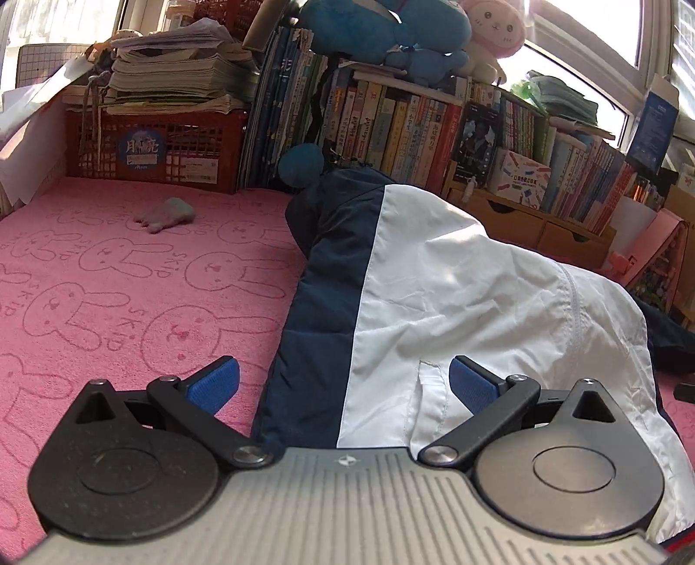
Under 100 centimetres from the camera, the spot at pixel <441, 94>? Yes.
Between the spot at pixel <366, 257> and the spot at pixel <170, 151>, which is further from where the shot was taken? spot at pixel <170, 151>
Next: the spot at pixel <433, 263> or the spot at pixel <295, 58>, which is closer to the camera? spot at pixel <433, 263>
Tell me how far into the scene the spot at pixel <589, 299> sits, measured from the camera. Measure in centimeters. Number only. 24.0
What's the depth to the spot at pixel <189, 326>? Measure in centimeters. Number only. 22.3
